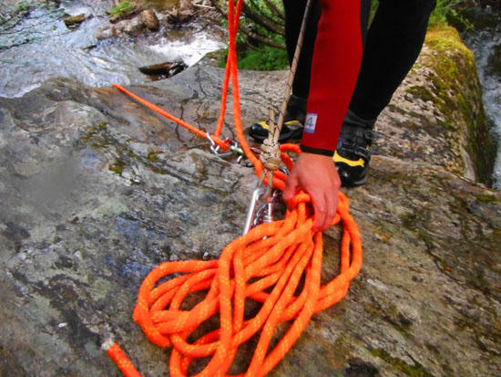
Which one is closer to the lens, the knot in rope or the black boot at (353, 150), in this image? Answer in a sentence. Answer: The knot in rope sits closer.
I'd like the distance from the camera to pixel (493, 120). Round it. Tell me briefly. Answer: Looks like 229 centimetres.
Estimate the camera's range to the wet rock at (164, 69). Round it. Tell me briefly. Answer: About 329 centimetres.
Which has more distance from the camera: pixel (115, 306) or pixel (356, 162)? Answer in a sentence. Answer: It would be pixel (356, 162).
